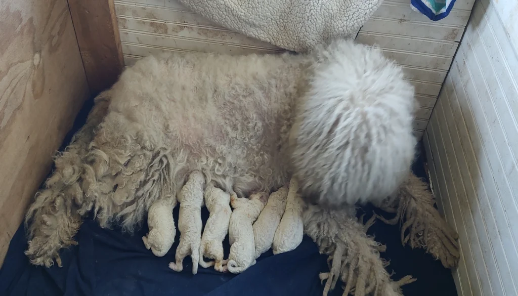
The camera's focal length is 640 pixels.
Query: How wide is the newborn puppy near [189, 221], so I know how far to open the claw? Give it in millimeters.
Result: It measures about 52 millimeters.
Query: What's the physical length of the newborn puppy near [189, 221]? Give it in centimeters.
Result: 23.0 centimeters, roughly.
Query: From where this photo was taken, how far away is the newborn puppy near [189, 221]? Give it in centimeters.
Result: Roughly 146.6 centimeters from the viewpoint.
